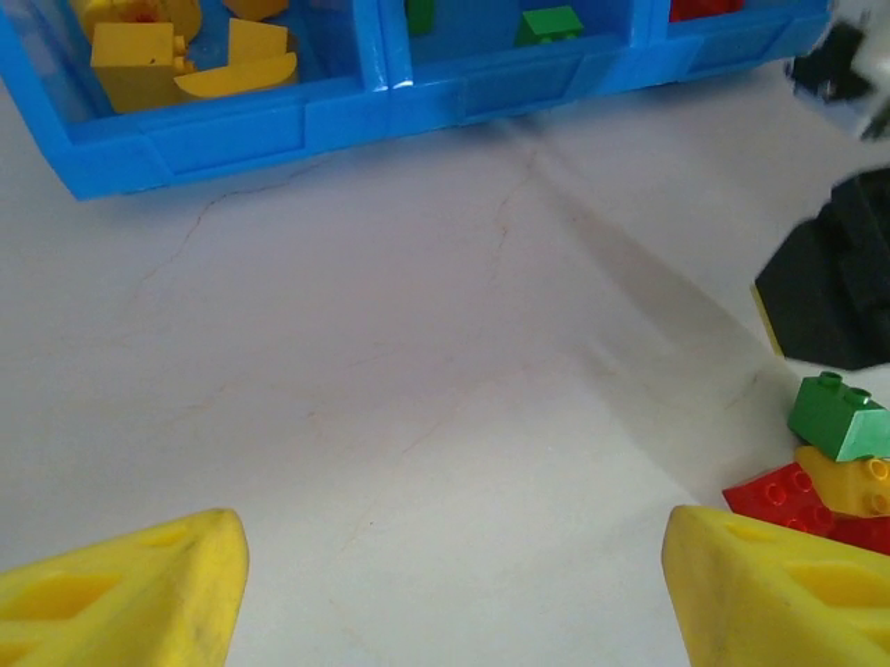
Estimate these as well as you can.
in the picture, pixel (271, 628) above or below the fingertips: Below
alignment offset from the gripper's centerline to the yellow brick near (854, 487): Right 0.18 m and down 0.10 m
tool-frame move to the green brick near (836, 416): Right 0.18 m, down 0.07 m and forward 0.14 m
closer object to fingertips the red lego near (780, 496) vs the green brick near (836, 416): The red lego
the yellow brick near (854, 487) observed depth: 0.25 m
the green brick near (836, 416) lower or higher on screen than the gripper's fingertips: Higher
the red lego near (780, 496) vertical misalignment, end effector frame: Down 0.09 m
